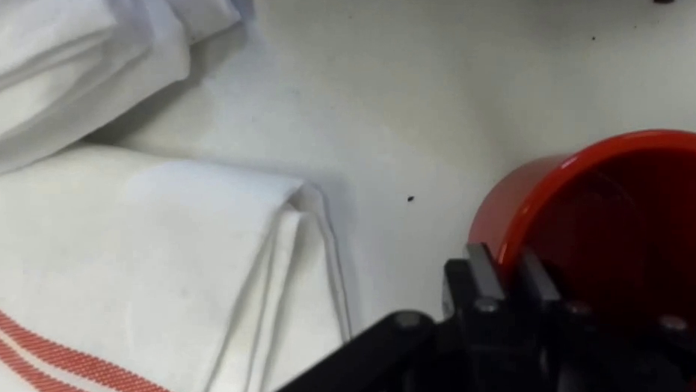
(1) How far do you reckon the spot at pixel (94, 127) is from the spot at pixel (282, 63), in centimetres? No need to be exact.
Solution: 8 cm.
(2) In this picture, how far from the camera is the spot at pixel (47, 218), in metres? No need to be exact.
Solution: 0.23 m.
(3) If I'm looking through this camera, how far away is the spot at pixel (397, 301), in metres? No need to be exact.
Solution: 0.24 m.
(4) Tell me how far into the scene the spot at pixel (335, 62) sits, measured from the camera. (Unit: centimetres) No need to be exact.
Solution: 24 cm.
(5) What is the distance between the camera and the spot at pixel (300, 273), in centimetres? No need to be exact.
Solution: 24 cm.
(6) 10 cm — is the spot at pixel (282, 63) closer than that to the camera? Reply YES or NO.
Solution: NO.
